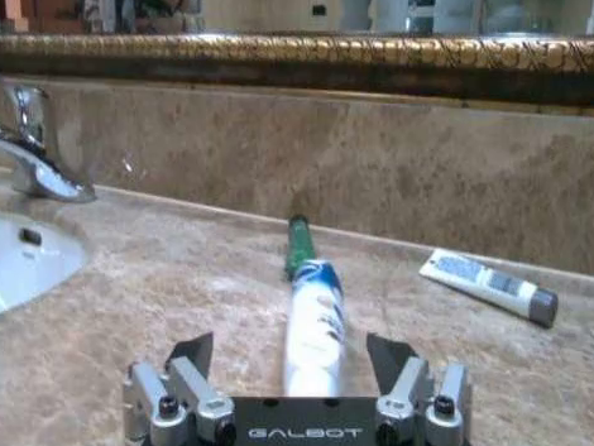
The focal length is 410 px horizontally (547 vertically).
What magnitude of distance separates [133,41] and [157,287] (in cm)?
33.5

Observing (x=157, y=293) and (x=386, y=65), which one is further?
(x=386, y=65)

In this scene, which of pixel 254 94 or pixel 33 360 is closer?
pixel 33 360

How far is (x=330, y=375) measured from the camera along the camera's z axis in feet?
0.689

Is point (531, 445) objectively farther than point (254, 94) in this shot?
No

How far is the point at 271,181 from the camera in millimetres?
542

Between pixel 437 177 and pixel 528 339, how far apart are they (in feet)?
0.601

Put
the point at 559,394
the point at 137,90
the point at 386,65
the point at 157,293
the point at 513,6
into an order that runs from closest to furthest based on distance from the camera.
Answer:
the point at 559,394 → the point at 157,293 → the point at 386,65 → the point at 137,90 → the point at 513,6

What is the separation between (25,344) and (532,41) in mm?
485

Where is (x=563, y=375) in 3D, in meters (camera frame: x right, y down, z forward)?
(0.179, 0.077, 0.291)

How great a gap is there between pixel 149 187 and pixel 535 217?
50.0 cm

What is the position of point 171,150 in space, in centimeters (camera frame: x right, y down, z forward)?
(-18.3, -7.8, 58.5)

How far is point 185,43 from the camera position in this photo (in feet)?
1.770

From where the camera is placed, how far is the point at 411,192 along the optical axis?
490 mm

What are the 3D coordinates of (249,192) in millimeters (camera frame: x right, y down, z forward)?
(-65, -31, 555)

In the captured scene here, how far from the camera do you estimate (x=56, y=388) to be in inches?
9.34

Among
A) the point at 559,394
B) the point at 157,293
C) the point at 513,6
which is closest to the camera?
the point at 559,394

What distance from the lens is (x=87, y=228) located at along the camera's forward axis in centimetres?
47.6

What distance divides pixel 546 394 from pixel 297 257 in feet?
0.690

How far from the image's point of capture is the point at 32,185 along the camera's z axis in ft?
1.853

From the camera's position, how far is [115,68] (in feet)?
1.965

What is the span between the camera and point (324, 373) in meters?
0.210

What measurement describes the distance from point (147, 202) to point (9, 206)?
18.1 cm
